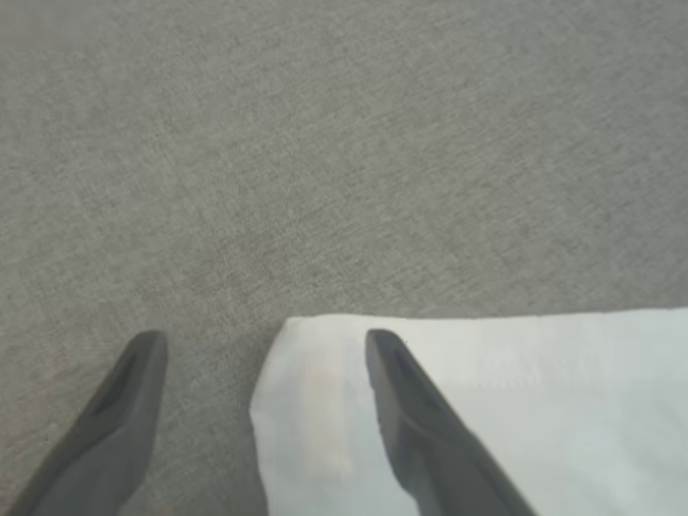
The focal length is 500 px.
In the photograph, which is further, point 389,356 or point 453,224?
point 453,224

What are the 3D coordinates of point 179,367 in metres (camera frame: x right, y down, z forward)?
(-0.040, 0.027, 0.118)

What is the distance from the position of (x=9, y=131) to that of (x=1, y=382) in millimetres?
73

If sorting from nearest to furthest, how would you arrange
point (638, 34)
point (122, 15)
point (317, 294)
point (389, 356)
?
1. point (389, 356)
2. point (317, 294)
3. point (122, 15)
4. point (638, 34)

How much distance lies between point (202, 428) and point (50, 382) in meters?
0.038

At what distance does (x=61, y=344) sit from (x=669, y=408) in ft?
0.501

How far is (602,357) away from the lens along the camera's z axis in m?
0.136

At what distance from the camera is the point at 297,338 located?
126 millimetres

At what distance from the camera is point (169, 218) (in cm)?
13.2

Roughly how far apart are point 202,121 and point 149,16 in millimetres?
47

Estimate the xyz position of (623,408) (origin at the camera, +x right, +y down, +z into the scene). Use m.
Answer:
(0.069, 0.038, 0.132)

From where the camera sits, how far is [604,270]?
15.6cm

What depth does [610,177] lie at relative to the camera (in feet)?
0.558

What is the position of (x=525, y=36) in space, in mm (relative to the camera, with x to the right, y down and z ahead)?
(64, -79, 189)

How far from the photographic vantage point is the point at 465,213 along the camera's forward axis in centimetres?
15.2

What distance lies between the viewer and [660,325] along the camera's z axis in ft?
0.486

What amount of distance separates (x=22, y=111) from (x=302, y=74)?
86 millimetres

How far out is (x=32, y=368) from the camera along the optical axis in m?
0.110

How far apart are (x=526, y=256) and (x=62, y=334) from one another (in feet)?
0.417

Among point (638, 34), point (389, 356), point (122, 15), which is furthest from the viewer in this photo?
point (638, 34)

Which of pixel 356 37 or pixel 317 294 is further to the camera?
pixel 356 37

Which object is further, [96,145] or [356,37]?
[356,37]

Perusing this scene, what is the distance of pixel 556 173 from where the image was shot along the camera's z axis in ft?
0.544
